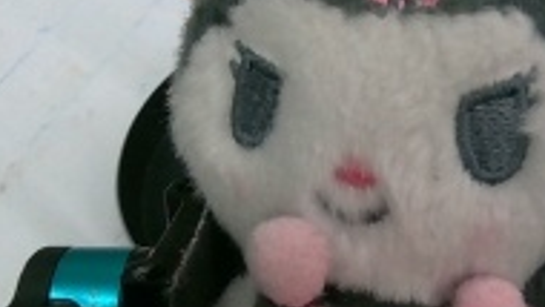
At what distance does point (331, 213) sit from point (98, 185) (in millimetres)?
319

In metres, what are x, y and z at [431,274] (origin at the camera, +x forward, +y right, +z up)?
(0.059, 0.016, -0.012)

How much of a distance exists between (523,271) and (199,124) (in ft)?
0.121

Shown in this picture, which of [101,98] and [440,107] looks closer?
[440,107]

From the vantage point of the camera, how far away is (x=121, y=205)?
0.318 metres

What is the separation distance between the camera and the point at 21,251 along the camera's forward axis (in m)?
0.351

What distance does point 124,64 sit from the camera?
401 mm

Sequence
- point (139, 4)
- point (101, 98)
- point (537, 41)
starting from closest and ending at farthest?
point (537, 41), point (101, 98), point (139, 4)

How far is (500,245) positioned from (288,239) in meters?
0.020

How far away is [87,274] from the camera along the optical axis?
0.251ft

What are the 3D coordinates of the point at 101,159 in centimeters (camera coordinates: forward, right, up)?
(37.0, -9.8, -0.4)

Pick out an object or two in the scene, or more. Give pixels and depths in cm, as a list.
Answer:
- plush doll (391, 147): 5.7 cm

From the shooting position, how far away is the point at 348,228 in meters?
0.060

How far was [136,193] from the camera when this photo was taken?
337 millimetres

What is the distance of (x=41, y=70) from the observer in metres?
0.415

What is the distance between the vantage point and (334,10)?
0.061m

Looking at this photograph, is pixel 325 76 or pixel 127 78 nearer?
pixel 325 76

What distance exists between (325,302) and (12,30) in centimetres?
42.6
